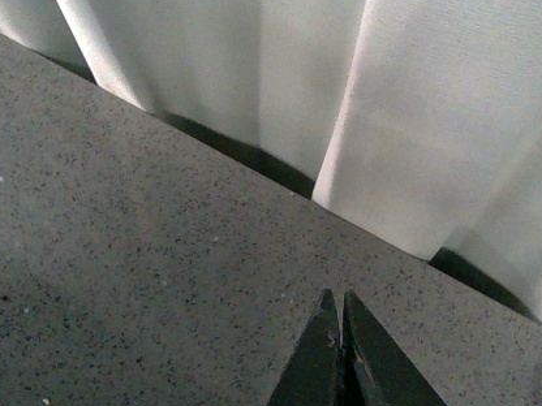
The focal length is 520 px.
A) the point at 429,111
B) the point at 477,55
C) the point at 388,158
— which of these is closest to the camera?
the point at 477,55

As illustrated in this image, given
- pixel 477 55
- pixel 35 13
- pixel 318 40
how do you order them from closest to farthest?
pixel 477 55
pixel 318 40
pixel 35 13

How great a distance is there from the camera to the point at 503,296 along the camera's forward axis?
1.258ft

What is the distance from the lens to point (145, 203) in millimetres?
359

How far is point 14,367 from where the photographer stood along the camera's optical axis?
0.306 m

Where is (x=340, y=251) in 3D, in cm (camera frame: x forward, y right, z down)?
(34.7, 4.7, 3.2)

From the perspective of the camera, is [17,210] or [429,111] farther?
[17,210]

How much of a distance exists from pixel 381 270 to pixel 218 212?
0.116m

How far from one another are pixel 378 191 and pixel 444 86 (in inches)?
4.19

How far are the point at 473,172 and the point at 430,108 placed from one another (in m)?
0.052

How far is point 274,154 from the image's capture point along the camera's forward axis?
16.94 inches

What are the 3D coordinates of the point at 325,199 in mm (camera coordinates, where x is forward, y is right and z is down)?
(352, 37, -2)

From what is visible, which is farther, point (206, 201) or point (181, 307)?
point (206, 201)

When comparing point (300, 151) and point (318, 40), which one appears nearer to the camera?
point (318, 40)

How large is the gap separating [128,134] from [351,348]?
1.095 ft

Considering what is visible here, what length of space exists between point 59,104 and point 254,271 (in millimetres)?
202

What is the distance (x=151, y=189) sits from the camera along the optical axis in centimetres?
36.4

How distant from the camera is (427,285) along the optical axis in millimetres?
337

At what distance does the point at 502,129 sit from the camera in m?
0.220

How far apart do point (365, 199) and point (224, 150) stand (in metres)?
0.174

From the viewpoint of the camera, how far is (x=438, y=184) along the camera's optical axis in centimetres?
27.1

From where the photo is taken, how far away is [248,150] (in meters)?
0.448

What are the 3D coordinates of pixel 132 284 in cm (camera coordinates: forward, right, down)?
(33.2, -8.8, 5.1)
